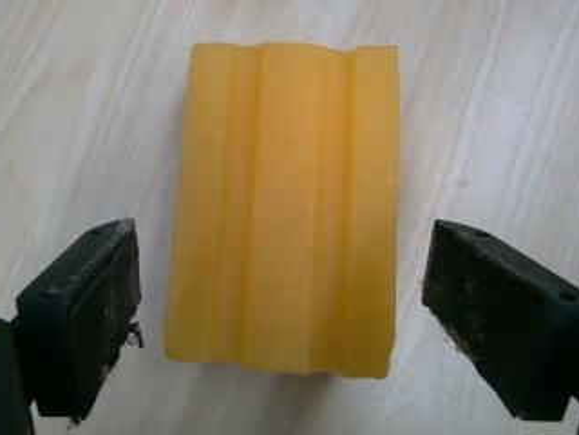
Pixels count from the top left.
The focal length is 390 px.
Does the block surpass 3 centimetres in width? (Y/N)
Y

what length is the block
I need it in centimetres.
10.4 centimetres

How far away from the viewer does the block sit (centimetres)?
12.2 centimetres

